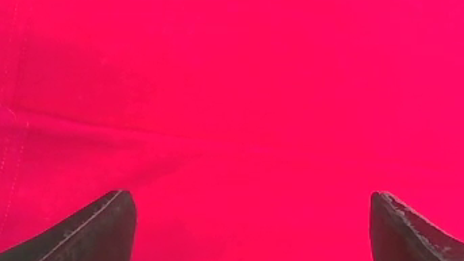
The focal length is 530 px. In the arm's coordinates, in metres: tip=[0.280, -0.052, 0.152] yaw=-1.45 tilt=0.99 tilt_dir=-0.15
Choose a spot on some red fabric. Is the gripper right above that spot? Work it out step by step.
Red fabric: pixel (277, 4)
Where the gripper would land: (158, 182)
Error right in the picture ≈ 0.067 m
Error up in the picture ≈ 0.105 m
Picture right, in the arm's axes = (cos(yaw), sin(yaw)) = (cos(-1.45), sin(-1.45)) = (0.121, -0.993)
Picture up, in the arm's axes = (-sin(yaw), cos(yaw)) = (0.993, 0.121)
Move = error right × picture right + error up × picture up = 0.067 × (0.121, -0.993) + 0.105 × (0.993, 0.121) = (0.112, -0.054) m
Goal = tip + move = (0.280, -0.052) + (0.112, -0.054) = (0.392, -0.106) m
Length of the move = √(0.112² + (-0.054)²) = 0.124 m
Lined up (within 0.02 m)? 0.124 ≥ 0.02, so no
